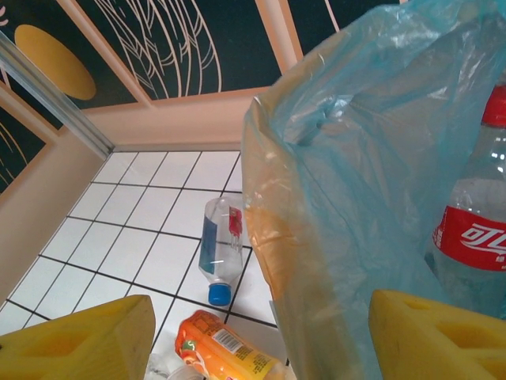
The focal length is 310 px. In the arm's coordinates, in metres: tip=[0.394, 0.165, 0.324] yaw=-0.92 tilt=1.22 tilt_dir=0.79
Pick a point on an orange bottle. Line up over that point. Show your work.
Orange bottle: pixel (224, 349)
Where the gripper would land: (274, 323)
Offset right in the image ≈ -0.134 m
Offset up in the image ≈ 0.065 m (as if seen from straight overhead; perspective puts the point's pixel below the landing spot)
Image right, in the arm's axes = (cos(yaw), sin(yaw)) = (cos(-0.92), sin(-0.92)) = (0.606, -0.796)
Image up, in the arm's axes = (-sin(yaw), cos(yaw)) = (0.796, 0.606)
Move = offset right × image right + offset up × image up = -0.134 × (0.606, -0.796) + 0.065 × (0.796, 0.606) = (-0.029, 0.146) m
Target = tip + move = (0.394, 0.165) + (-0.029, 0.146) = (0.365, 0.311) m
Distance to move = √((-0.029)² + 0.146²) = 0.149 m
Lined up to begin with (within 0.02 m)? 0.149 ≥ 0.02, so no
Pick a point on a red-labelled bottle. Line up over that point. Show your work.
Red-labelled bottle: pixel (475, 237)
Where the gripper would land: (274, 323)
Offset right in the image ≈ 0.113 m
Offset up in the image ≈ 0.090 m
Image right, in the arm's axes = (cos(yaw), sin(yaw)) = (cos(-0.92), sin(-0.92)) = (0.606, -0.796)
Image up, in the arm's axes = (-sin(yaw), cos(yaw)) = (0.796, 0.606)
Move = offset right × image right + offset up × image up = 0.113 × (0.606, -0.796) + 0.090 × (0.796, 0.606) = (0.140, -0.035) m
Target = tip + move = (0.394, 0.165) + (0.140, -0.035) = (0.534, 0.130) m
Distance to move = √(0.140² + (-0.035)²) = 0.144 m
Lined up to begin with (within 0.02 m)? 0.144 ≥ 0.02, so no
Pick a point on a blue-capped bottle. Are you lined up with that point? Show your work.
Blue-capped bottle: pixel (220, 253)
Where the gripper would land: (274, 323)
Offset right in the image ≈ -0.150 m
Offset up in the image ≈ 0.194 m
Image right, in the arm's axes = (cos(yaw), sin(yaw)) = (cos(-0.92), sin(-0.92)) = (0.606, -0.796)
Image up, in the arm's axes = (-sin(yaw), cos(yaw)) = (0.796, 0.606)
Move = offset right × image right + offset up × image up = -0.150 × (0.606, -0.796) + 0.194 × (0.796, 0.606) = (0.064, 0.237) m
Target = tip + move = (0.394, 0.165) + (0.064, 0.237) = (0.458, 0.402) m
Distance to move = √(0.064² + 0.237²) = 0.245 m
Lined up (within 0.02 m)? 0.245 ≥ 0.02, so no
